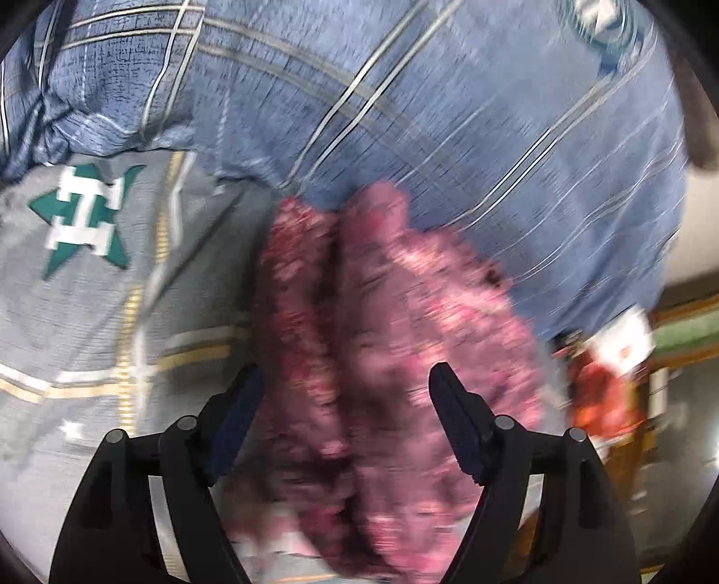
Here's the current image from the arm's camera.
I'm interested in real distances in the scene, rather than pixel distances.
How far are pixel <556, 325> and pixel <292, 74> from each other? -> 63.9 centimeters.
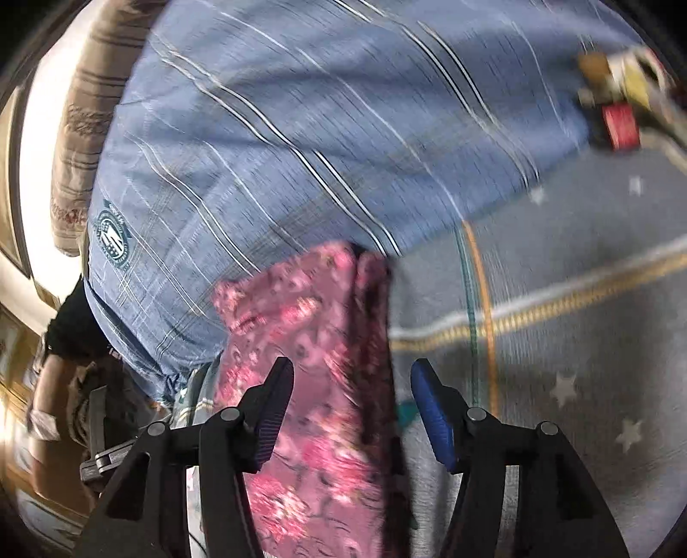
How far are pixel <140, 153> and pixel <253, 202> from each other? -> 21.6 centimeters.
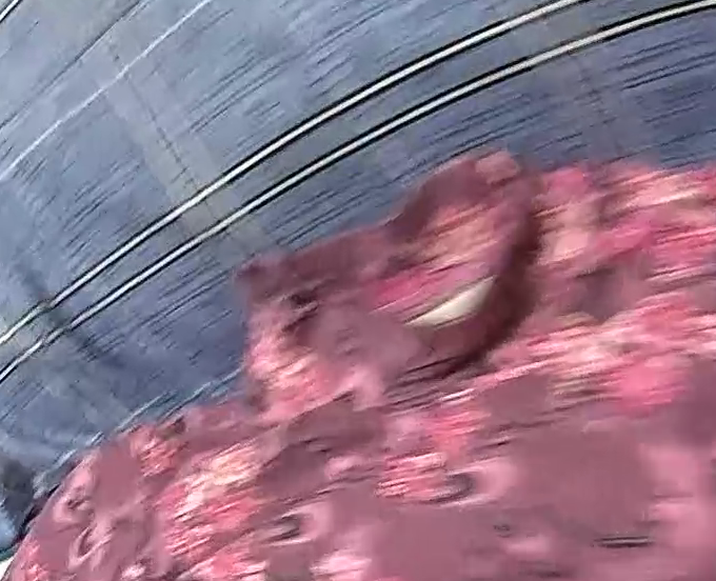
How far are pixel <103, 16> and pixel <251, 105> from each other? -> 7.7 centimeters.
